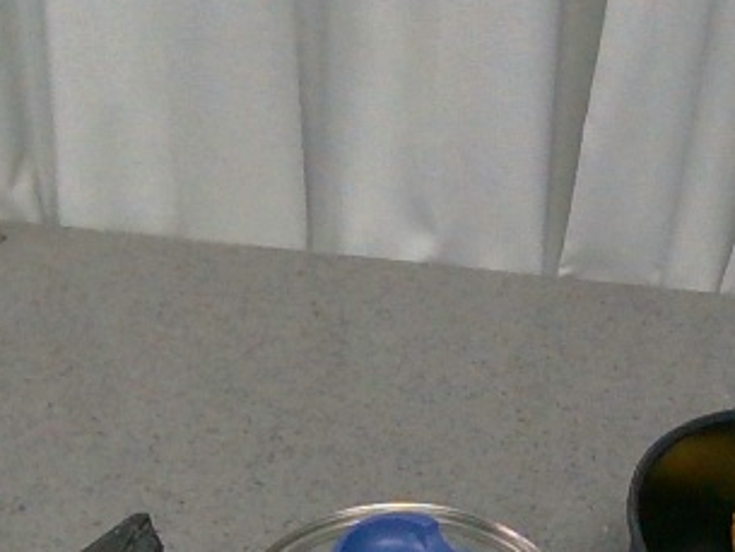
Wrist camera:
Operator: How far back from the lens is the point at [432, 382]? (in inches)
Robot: Roughly 23.9 in from the viewpoint.
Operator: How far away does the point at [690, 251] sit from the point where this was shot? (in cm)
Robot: Roughly 70.9 cm.
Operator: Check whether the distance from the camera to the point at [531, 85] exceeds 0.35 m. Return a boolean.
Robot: true
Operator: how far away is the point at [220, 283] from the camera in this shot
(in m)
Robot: It's 0.714 m away.
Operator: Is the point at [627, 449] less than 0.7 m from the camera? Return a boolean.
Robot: true
